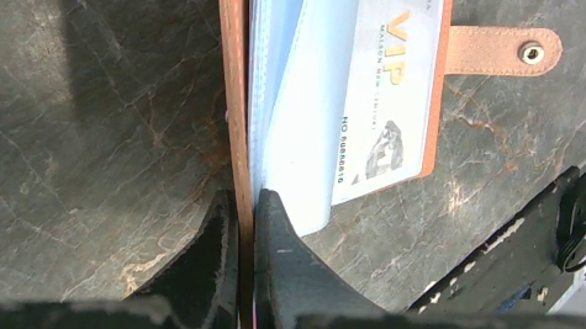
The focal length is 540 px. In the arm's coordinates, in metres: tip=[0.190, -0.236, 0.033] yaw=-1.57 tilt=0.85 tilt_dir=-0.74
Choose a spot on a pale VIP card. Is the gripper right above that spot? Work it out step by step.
Pale VIP card: at (383, 137)
Spot straight below the gripper: (196, 175)
Gap right in the image ≈ 0.074 m
Gap up in the image ≈ 0.002 m
Image right, in the arm's axes = (cos(yaw), sin(yaw)) = (cos(-1.57), sin(-1.57)) = (0.001, -1.000)
Image up, in the arm's axes = (-sin(yaw), cos(yaw)) = (1.000, 0.001)
Move = gap right × image right + gap up × image up = 0.074 × (0.001, -1.000) + 0.002 × (1.000, 0.001) = (0.002, -0.074) m
Target = tip + move = (0.190, -0.236) + (0.002, -0.074) = (0.192, -0.310) m
Length of the move = √(0.002² + (-0.074)²) = 0.074 m
Lined up (within 0.02 m)? 0.074 ≥ 0.02, so no
